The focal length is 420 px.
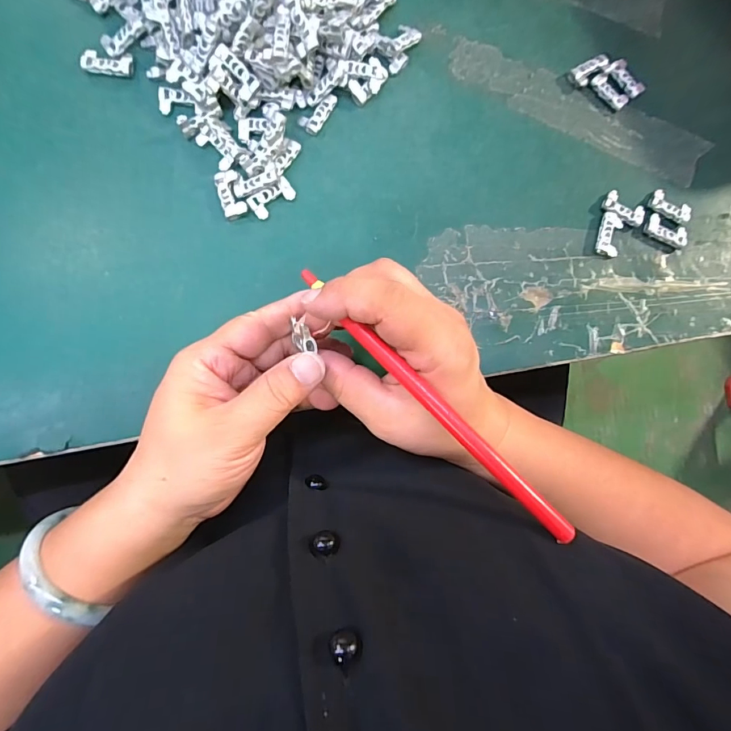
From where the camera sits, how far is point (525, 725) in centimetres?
12.5

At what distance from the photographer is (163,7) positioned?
0.905 feet

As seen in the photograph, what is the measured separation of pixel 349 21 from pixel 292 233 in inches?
5.87

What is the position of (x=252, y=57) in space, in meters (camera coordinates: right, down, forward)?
(-0.071, -0.195, 0.267)

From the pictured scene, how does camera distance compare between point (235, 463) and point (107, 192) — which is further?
point (107, 192)

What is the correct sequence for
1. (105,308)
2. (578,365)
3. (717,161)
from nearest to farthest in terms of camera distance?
1. (105,308)
2. (717,161)
3. (578,365)

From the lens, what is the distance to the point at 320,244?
0.921 feet

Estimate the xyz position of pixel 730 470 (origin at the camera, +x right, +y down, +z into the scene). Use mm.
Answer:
(952, 274, 1069)

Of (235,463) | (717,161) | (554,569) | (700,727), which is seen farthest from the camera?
(717,161)

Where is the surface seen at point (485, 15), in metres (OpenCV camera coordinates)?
(0.088, -0.257, 0.307)

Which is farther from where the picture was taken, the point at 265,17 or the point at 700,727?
the point at 265,17

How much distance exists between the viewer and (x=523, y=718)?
0.414 ft

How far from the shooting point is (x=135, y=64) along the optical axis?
28.4 cm

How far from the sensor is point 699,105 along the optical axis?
0.32 metres

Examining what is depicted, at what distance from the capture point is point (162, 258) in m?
0.27

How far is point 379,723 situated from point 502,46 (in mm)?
399

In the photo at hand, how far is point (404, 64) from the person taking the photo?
298 millimetres

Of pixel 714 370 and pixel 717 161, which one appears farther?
pixel 714 370

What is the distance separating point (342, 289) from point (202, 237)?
0.15m

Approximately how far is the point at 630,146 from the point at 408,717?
373 mm

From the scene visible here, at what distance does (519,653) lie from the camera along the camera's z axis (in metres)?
0.14

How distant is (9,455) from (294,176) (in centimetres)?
24.5

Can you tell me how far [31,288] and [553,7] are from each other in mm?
415
